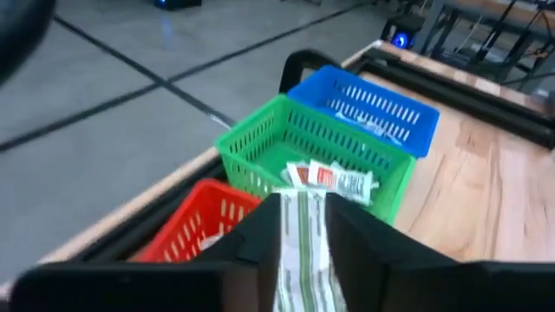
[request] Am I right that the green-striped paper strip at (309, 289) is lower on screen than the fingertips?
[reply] Yes.
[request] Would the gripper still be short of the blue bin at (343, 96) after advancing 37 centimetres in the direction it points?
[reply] No.
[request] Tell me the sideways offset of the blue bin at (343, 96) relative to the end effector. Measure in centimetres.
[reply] I'd say 7.6 centimetres to the right.
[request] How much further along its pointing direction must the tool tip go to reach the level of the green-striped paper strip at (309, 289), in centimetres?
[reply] Around 4.3 centimetres forward.
